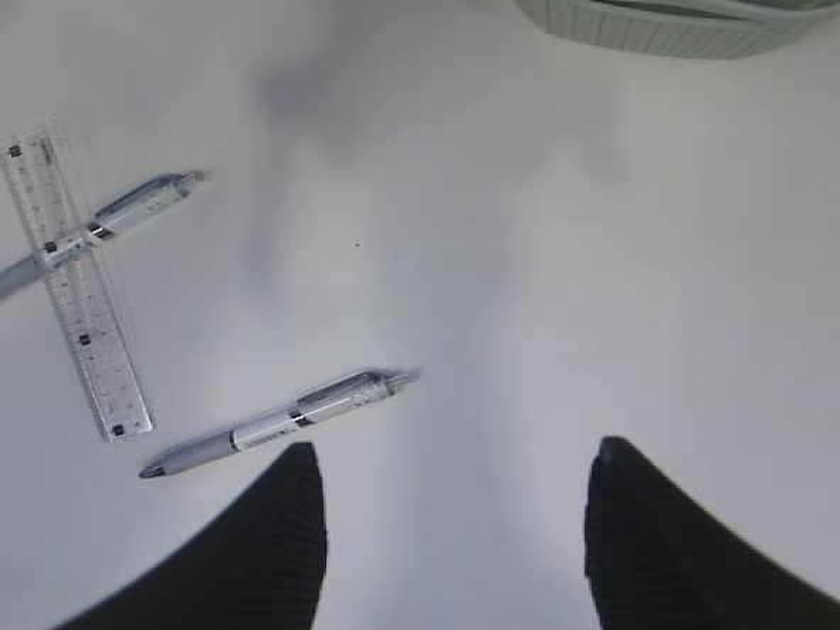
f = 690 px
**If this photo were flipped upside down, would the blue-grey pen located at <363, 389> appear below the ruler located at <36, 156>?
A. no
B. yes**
A. no

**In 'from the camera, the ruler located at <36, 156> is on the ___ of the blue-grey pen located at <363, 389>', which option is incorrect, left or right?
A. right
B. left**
A. right

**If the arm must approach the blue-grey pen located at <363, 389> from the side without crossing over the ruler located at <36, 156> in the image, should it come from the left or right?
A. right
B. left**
A. right

